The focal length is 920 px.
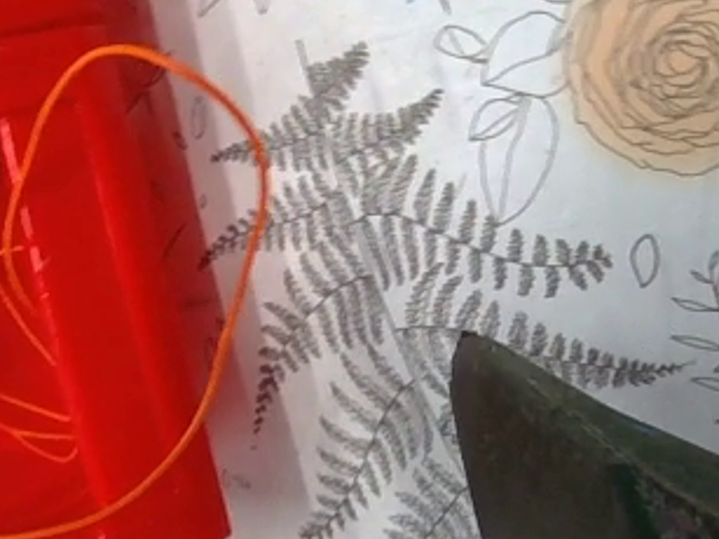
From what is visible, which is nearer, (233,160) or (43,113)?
(43,113)

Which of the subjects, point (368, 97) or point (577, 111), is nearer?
point (577, 111)

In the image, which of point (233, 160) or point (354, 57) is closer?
point (354, 57)

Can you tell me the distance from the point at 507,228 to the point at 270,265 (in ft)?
0.19

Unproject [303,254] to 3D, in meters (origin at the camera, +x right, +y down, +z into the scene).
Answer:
(-0.013, -0.004, 0.210)

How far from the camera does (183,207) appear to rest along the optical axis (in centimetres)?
22.6

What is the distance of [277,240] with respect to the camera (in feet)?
0.70

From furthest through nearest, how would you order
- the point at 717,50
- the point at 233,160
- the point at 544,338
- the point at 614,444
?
the point at 233,160 > the point at 544,338 > the point at 717,50 > the point at 614,444

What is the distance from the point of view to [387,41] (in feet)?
0.62

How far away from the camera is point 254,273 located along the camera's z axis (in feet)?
0.72

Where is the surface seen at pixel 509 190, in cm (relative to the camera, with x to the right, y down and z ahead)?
(2.8, -1.5, 18.2)

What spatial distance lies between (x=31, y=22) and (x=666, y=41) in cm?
12.4

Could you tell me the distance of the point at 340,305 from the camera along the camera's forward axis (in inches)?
8.20

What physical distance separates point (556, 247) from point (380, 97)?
4.6 centimetres

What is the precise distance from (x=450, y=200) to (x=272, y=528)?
0.328 feet

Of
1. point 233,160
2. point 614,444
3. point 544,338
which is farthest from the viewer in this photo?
point 233,160

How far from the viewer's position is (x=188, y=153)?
0.22m

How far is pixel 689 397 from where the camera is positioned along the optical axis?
0.570ft

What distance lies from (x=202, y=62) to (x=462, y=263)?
0.254ft

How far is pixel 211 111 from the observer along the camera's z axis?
21.4 cm

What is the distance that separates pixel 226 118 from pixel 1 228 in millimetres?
90

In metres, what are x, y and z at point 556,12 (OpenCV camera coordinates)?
(0.035, -0.046, 0.170)

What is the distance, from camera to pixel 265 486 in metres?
0.23
